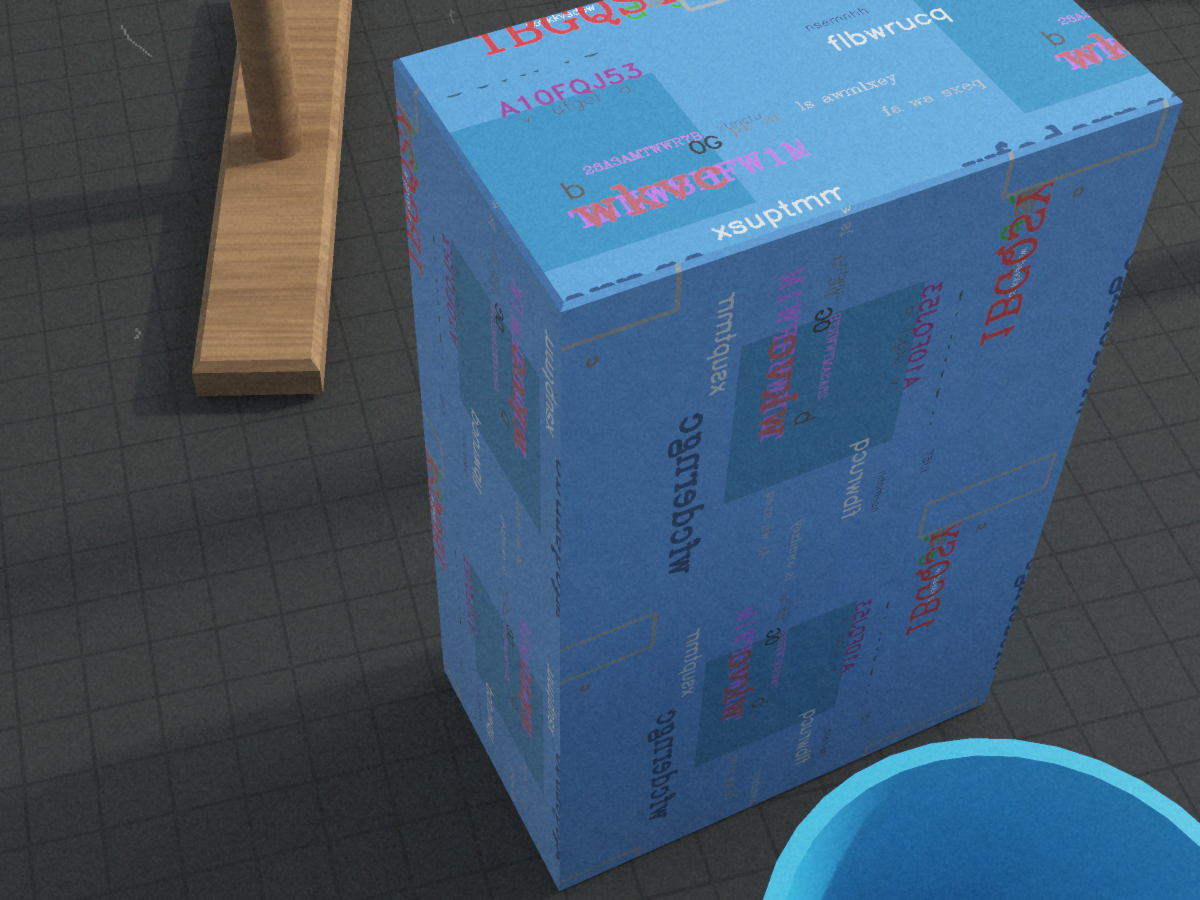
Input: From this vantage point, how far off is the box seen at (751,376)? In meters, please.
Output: 0.263 m
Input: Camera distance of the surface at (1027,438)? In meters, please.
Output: 0.313 m
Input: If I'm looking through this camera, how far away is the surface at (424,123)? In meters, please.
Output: 0.262 m
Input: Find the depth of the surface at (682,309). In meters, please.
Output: 0.245 m
